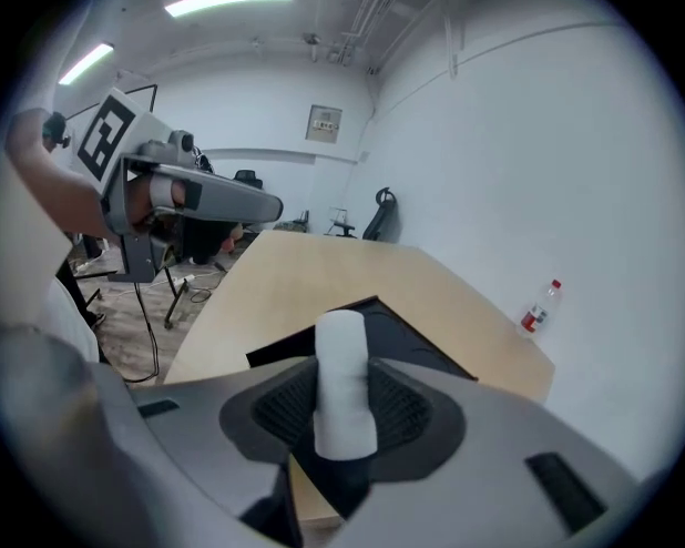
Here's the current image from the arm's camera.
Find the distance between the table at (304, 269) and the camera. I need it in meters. Estimated at 0.568 meters.
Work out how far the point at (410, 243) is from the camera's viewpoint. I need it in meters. Around 1.201 meters.
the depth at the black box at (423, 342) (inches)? I'd estimate 10.3 inches.
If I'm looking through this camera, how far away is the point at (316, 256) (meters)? Approximately 0.675 meters.
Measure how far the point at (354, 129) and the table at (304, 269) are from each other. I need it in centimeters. Looks like 262.3 centimeters.
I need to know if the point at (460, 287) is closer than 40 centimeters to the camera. No.
